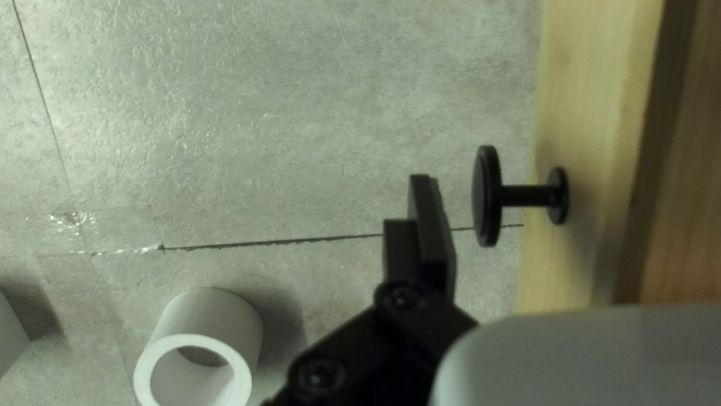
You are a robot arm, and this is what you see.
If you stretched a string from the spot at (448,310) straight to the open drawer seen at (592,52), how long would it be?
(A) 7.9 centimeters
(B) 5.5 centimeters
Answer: (A) 7.9 centimeters
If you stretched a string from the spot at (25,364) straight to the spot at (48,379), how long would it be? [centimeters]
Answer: 1.6 centimeters
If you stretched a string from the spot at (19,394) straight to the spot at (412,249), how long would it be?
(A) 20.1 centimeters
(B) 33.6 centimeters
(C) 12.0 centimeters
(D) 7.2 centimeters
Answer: (B) 33.6 centimeters
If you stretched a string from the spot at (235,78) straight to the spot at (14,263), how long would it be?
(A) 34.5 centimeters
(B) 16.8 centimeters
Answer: (B) 16.8 centimeters
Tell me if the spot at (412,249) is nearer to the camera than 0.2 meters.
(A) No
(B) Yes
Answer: (B) Yes
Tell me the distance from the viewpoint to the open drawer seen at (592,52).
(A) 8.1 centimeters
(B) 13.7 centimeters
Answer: (B) 13.7 centimeters
